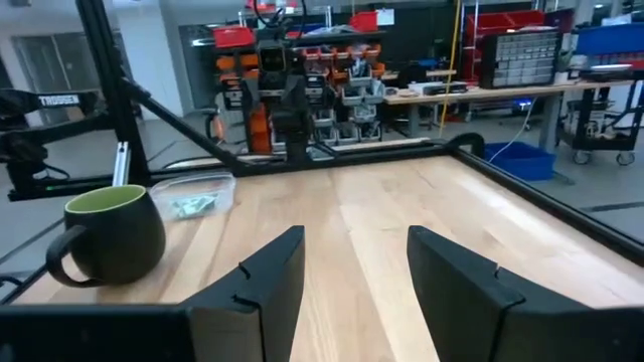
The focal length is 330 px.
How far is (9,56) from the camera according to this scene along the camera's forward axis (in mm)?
3722

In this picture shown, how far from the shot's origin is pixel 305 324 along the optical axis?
27.8 centimetres

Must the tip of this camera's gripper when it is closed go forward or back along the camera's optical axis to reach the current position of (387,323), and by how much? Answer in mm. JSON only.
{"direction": "forward", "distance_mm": 165}

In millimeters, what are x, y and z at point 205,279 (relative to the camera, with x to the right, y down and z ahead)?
(-123, 101, 339)

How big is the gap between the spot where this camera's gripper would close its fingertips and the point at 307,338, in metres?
0.193

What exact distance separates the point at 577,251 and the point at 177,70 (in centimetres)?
487.2

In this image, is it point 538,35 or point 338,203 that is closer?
point 338,203

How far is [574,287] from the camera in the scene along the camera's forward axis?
11.64 inches

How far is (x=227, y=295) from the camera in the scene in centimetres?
6.1

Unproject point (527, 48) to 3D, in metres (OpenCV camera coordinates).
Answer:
(1.392, -0.909, 2.201)

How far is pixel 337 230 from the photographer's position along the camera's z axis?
0.404 meters

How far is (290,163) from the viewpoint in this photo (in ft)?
1.919

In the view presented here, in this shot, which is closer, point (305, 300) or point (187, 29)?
point (305, 300)

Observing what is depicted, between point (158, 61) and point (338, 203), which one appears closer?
point (338, 203)

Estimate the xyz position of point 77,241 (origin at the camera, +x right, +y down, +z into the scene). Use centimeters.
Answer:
(-23.6, 5.8, 31.0)

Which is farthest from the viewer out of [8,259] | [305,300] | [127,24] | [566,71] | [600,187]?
[127,24]

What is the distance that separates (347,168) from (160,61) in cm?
463.8

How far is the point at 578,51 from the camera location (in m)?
2.155

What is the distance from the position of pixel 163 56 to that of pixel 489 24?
3.901 meters

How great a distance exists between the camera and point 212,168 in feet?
1.973

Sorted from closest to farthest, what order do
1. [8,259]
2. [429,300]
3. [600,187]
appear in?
[429,300]
[8,259]
[600,187]

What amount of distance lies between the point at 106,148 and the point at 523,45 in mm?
2510

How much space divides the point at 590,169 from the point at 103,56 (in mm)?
2911

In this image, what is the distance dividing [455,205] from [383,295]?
0.195 meters

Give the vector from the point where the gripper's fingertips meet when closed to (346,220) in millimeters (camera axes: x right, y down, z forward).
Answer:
(19, 31, 312)

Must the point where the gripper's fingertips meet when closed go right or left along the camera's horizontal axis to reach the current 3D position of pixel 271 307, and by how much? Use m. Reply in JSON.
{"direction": "left", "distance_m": 0.021}

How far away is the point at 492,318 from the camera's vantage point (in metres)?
0.061
